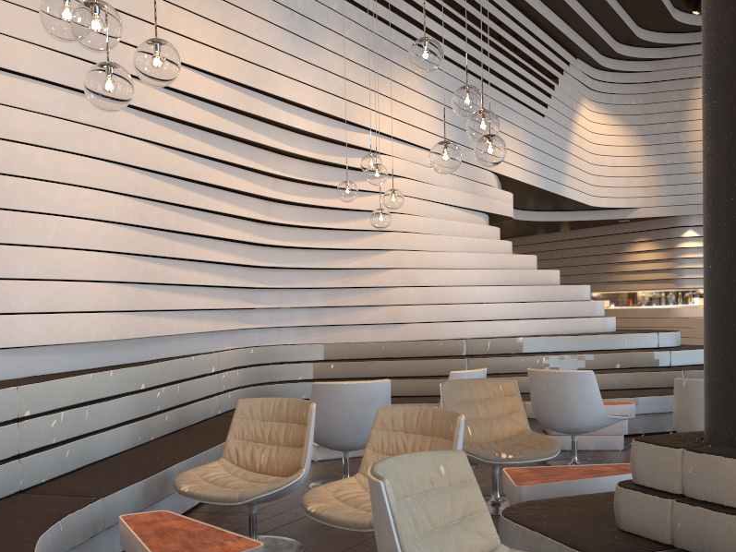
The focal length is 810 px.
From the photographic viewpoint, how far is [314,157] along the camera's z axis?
23.0ft

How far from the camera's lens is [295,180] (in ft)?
23.1

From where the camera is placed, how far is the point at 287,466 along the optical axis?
419 cm

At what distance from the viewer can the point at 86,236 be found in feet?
15.3

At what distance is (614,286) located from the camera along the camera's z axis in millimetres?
16407

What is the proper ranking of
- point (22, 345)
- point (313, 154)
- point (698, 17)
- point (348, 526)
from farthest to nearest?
point (698, 17), point (313, 154), point (22, 345), point (348, 526)

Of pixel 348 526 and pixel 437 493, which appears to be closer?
pixel 437 493

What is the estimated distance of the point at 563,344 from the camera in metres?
8.45

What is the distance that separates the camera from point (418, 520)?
2583 mm

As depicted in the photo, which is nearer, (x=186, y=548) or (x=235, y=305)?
(x=186, y=548)

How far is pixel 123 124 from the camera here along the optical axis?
497 centimetres

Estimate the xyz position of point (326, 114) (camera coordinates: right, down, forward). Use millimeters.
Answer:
(-358, -1363, 7032)

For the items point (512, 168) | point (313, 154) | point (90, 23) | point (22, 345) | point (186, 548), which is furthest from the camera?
point (512, 168)

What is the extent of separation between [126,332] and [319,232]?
9.23 ft

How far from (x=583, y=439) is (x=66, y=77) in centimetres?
489

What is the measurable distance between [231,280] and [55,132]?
2.34 metres

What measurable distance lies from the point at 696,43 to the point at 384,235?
924 centimetres

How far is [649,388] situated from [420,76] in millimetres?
3898

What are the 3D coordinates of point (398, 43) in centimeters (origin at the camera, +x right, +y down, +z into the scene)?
(29, -225, 815)

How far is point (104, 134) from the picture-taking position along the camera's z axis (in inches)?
190

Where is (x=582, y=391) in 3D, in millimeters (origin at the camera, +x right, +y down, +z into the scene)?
(1537, 837, 5914)

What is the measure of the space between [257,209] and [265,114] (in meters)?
0.79

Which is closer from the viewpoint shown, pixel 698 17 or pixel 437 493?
pixel 437 493
